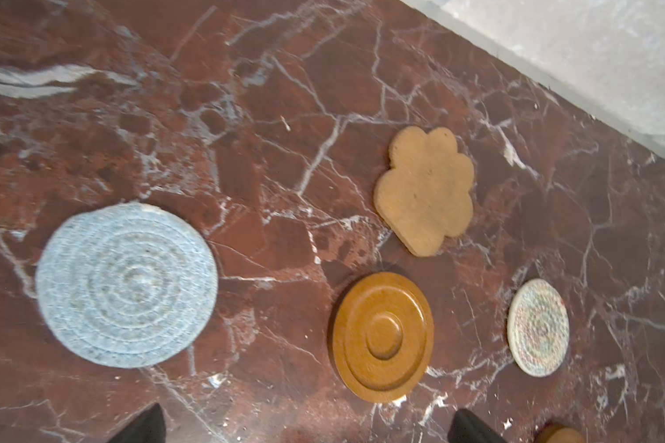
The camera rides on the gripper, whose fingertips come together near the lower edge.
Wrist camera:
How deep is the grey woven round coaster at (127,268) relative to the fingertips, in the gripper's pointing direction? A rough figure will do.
118 millimeters
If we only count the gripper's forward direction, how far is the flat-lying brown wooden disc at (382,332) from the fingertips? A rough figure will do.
154 millimeters
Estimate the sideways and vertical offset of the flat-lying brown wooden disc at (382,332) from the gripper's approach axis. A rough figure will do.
right: 73 millimeters, down: 94 millimeters
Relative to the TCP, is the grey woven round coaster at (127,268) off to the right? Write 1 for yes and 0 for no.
0
